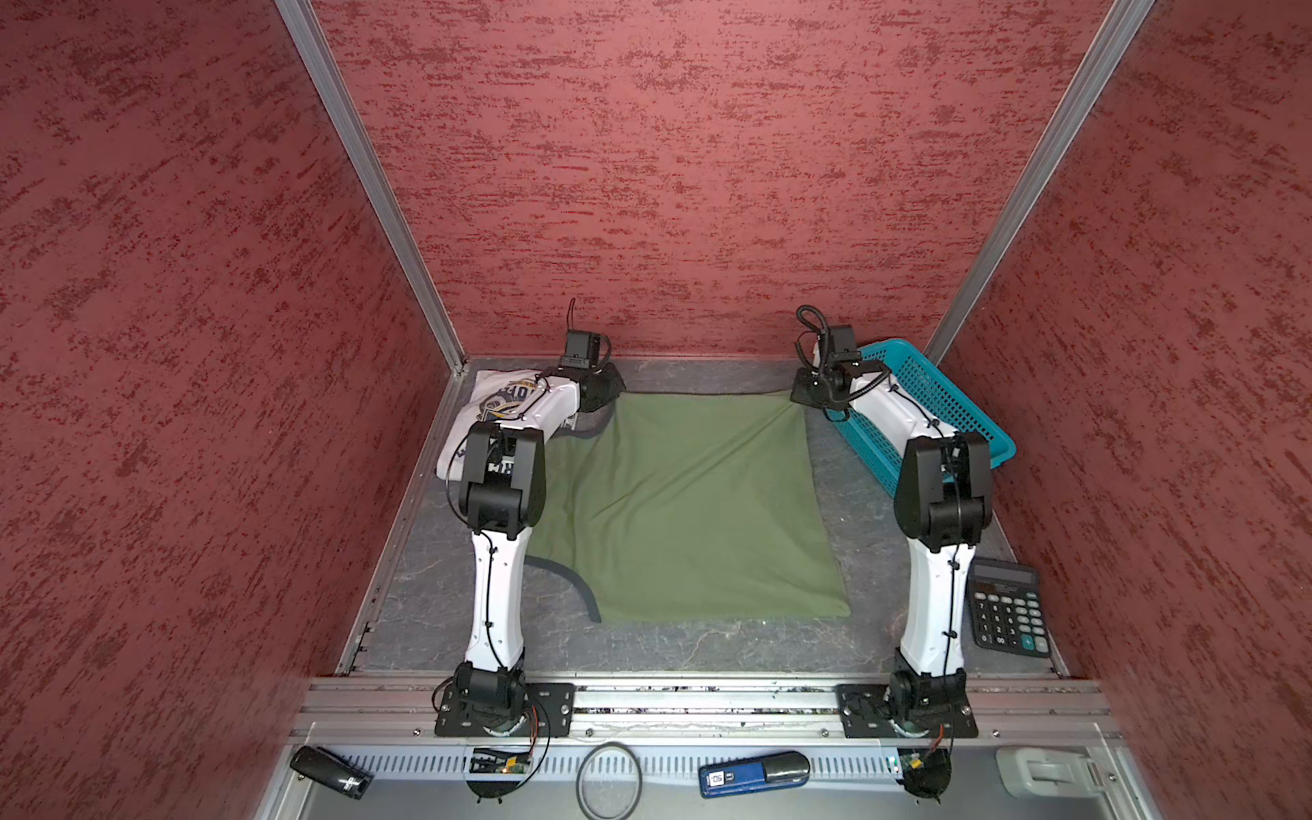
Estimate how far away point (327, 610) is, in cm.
80.7
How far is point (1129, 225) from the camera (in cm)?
73.9
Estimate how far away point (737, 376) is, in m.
1.22
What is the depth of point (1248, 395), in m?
0.58
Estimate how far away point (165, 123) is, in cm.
54.7
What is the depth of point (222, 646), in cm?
61.9
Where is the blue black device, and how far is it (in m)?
(765, 771), 0.664 m
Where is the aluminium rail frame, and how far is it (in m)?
(335, 711), 0.769 m
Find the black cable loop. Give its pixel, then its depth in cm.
(601, 745), 71.5 cm
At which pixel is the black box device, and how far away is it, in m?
(329, 770), 0.678 m
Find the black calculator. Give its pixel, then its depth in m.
(1005, 603), 0.850 m
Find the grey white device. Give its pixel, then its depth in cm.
(1021, 771), 67.4 cm
